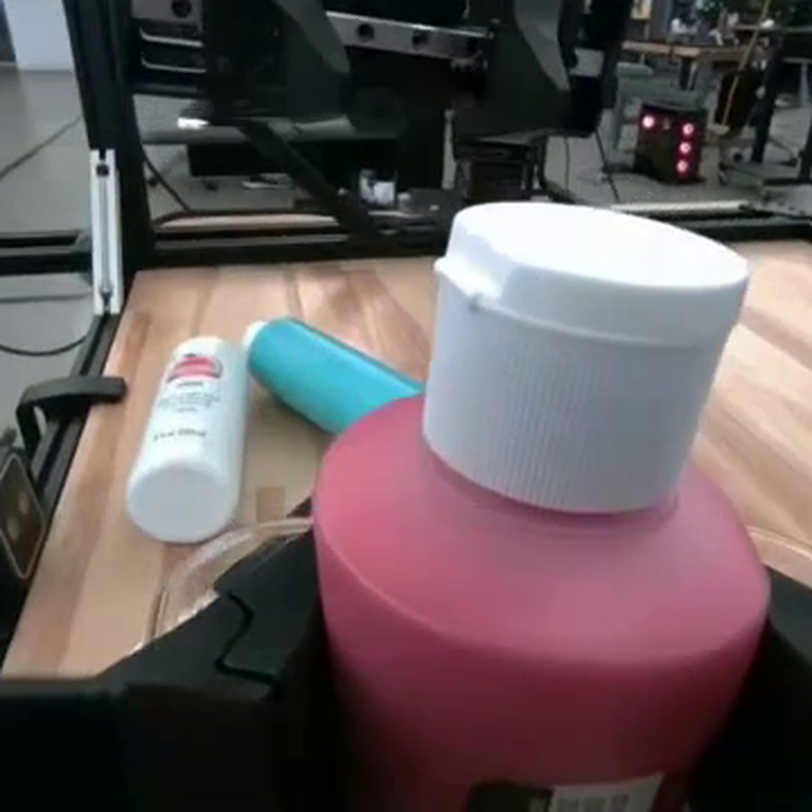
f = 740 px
Q1. To guard the teal tube against a sideways collision with the white cap near <589, 307>, on which side of the teal tube should a bumper go, left or right?
A1. Right.

Q2. In the camera's view, should the gripper head left or right to get from the teal tube to the white bottle near <183, 495>?
A2. Left.

Q3. Would recording the width of the white bottle near <183, 495> in place of the width of the white cap near <589, 307> overestimate or underestimate the true width of the white cap near <589, 307>?
A3. Overestimate.

Q4. Tap the white cap near <589, 307> on its side nearest the white bottle near <183, 495>. Does it scoot right or left as the camera sees it?
A4. Right.

Q5. In the sentence 'the white bottle near <183, 495> is ___ than the white cap near <589, 307>', which word makes the sentence false, bigger or smaller?
A5. Smaller.

